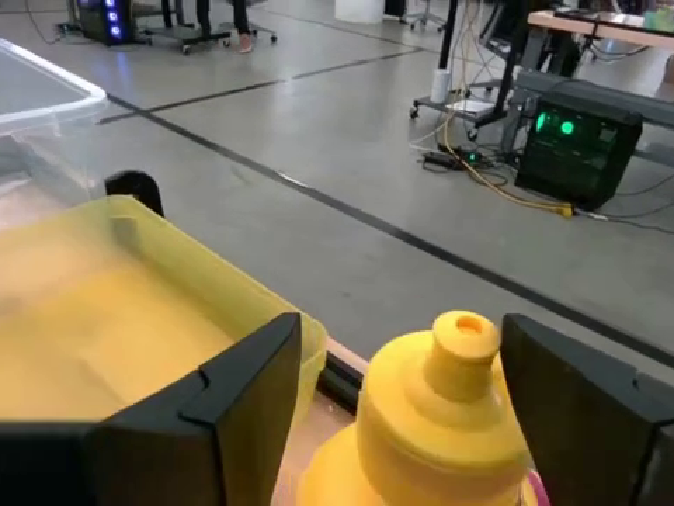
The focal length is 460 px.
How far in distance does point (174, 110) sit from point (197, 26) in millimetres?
2013

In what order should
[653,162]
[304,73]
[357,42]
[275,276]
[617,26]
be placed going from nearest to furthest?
[275,276] < [617,26] < [653,162] < [304,73] < [357,42]

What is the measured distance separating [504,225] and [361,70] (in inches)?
105.60

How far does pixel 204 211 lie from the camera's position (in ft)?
7.09

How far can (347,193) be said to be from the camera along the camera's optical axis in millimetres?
2364

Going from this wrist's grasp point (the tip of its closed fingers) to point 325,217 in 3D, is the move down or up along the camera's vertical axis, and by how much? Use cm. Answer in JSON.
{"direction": "up", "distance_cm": 18.8}

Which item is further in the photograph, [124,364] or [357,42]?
[357,42]

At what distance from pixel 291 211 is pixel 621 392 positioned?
2.16 metres

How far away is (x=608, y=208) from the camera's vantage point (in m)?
2.40

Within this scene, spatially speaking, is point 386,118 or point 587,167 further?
point 386,118

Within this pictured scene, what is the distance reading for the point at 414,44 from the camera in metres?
5.28

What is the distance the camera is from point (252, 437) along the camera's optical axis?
73 millimetres

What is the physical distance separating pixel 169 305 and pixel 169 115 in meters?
3.03

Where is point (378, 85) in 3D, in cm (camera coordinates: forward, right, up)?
(393.6, 36.0, 144.8)

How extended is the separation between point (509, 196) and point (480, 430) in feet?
8.28

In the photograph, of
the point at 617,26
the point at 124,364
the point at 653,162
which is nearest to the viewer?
the point at 124,364

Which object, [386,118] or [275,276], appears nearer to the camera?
[275,276]

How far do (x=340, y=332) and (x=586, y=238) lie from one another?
1.35m

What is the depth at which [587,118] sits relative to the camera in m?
2.20

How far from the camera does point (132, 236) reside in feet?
1.40

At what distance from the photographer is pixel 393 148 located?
9.379 ft

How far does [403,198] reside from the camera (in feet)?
7.68

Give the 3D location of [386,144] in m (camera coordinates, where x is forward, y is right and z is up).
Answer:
(2.916, 0.320, 0.695)

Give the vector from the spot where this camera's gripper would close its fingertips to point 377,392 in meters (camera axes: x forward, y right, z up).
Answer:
(0.003, -0.006, -0.015)

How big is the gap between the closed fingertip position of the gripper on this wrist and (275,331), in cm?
3.2

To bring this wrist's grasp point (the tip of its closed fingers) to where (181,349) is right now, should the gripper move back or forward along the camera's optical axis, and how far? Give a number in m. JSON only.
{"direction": "forward", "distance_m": 0.244}

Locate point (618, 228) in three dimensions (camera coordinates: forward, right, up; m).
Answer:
(2.223, 1.413, 0.124)
